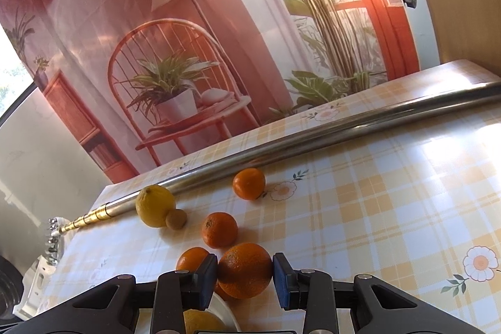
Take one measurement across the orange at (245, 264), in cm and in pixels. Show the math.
True span ~ 2.9 cm
Edge pixels: (245, 243), (245, 298)
Apparent span = 298 - 243 = 55 px
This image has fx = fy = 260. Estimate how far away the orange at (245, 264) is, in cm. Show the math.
Distance from the camera = focal length * true span / apparent span = 260 * 2.9 / 55 = 13.7 cm
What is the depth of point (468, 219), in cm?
15.5
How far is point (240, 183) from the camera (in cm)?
29.8
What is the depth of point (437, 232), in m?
0.167
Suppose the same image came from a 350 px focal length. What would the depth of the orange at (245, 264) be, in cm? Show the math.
Distance from the camera = focal length * true span / apparent span = 350 * 2.9 / 55 = 18.5 cm
